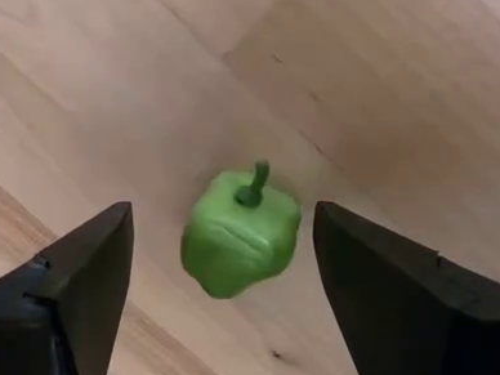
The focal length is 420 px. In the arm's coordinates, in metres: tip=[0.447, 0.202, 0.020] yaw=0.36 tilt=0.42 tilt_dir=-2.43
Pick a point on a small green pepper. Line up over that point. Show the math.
Small green pepper: pixel (242, 233)
Where the gripper would land: (232, 219)
Gap right in the picture ≈ 0.005 m
Gap up in the picture ≈ 0.002 m
Picture right, in the arm's axes = (cos(yaw), sin(yaw)) = (cos(0.36), sin(0.36)) = (0.936, 0.352)
Picture up, in the arm's axes = (-sin(yaw), cos(yaw)) = (-0.352, 0.936)
Move = gap right × picture right + gap up × picture up = 0.005 × (0.936, 0.352) + 0.002 × (-0.352, 0.936) = (0.004, 0.004) m
New position = tip + move = (0.447, 0.202) + (0.004, 0.004) = (0.451, 0.206) m
Distance to move = √(0.004² + 0.004²) = 0.006 m
Lined up already (within 0.02 m)? 0.006 < 0.02, so yes
